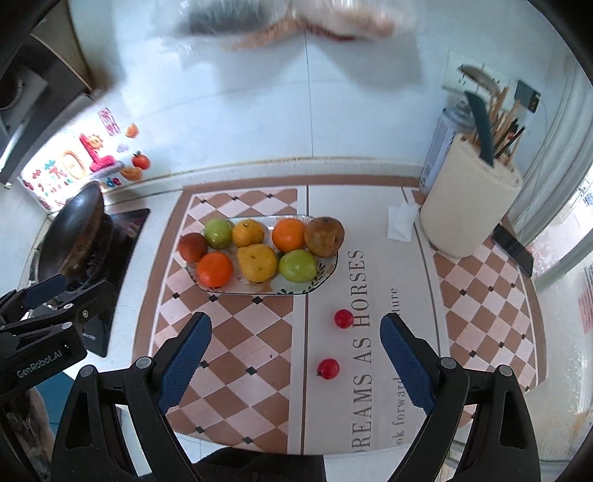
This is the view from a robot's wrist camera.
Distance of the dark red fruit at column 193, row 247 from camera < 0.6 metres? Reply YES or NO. YES
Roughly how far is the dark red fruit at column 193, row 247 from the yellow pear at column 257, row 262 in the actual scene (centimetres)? About 12.2 centimetres, straight-line.
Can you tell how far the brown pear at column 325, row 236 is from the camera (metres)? Looks like 0.340 metres.
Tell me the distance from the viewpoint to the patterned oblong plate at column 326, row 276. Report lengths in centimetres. Around 36.3 centimetres.
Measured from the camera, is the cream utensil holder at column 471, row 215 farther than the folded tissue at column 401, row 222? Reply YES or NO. NO
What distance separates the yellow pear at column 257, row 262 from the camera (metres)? The yellow pear at column 257, row 262 sits about 0.346 metres away.
